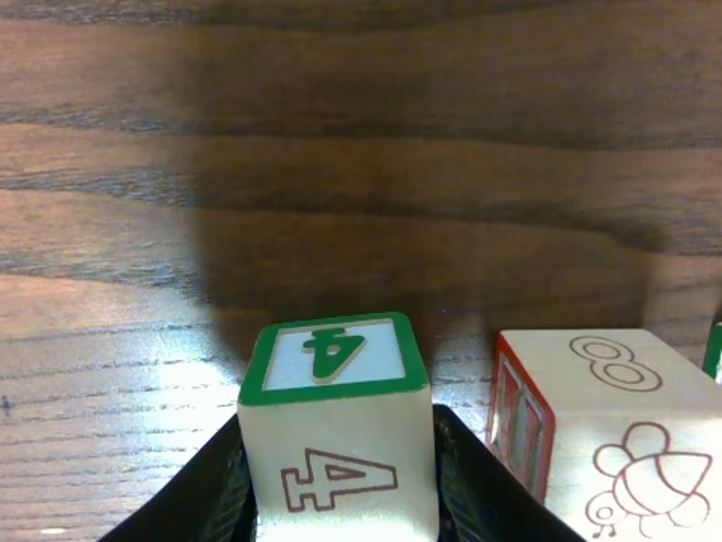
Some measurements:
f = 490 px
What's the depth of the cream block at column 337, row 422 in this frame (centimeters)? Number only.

7.4

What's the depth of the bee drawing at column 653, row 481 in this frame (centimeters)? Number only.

7.8

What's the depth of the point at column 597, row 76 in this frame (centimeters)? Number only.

8.8

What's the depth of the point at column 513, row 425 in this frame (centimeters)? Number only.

9.3

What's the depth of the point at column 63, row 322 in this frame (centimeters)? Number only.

9.8

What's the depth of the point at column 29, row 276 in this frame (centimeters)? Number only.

9.5

